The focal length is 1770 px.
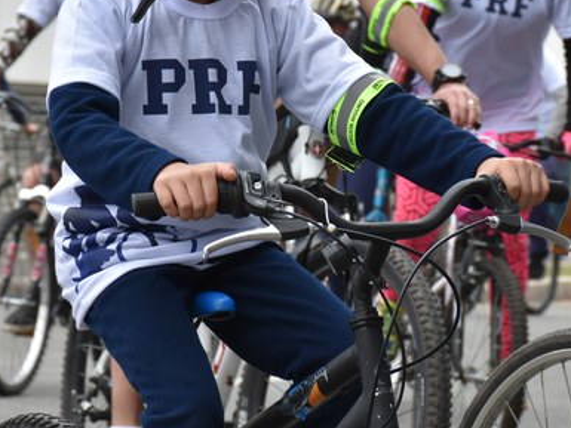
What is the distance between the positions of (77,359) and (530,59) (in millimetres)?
2394

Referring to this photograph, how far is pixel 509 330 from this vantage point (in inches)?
256

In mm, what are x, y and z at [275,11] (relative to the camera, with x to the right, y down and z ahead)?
(-21, -405, 3527)

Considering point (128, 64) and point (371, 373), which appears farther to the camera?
point (128, 64)

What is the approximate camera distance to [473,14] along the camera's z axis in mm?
6756

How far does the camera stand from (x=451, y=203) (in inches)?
104

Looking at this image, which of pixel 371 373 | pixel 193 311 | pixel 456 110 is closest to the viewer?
pixel 371 373

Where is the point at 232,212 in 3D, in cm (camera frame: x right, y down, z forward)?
(-8, 0, 272)

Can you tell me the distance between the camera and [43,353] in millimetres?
7664

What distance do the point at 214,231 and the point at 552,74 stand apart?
741 cm

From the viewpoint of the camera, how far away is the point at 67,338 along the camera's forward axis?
5.69m

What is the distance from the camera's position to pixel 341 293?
5.33 metres

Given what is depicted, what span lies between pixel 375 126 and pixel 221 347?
185cm

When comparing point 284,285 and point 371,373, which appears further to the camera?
point 284,285

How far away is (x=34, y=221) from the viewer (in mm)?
7360

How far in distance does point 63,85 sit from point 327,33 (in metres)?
0.59

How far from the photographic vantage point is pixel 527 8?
6782 millimetres

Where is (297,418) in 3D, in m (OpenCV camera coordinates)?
(0.02, 0.36, 3.10)

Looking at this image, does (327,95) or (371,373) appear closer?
(371,373)

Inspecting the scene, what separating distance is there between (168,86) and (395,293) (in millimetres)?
2118

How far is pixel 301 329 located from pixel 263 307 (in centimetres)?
9

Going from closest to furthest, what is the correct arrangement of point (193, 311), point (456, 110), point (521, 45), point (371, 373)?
1. point (371, 373)
2. point (193, 311)
3. point (456, 110)
4. point (521, 45)

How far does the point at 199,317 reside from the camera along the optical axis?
3.35 m
